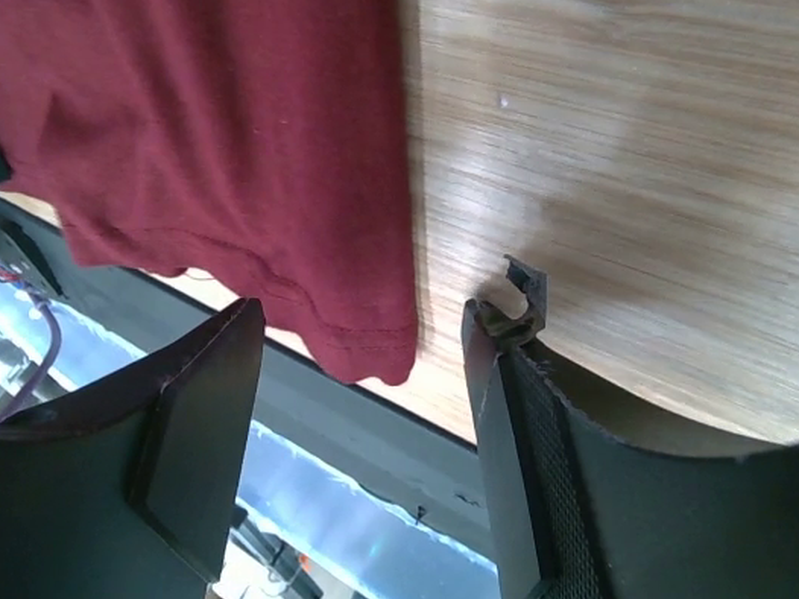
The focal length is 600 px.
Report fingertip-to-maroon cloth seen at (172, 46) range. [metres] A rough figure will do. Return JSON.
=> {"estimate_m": 0.08}
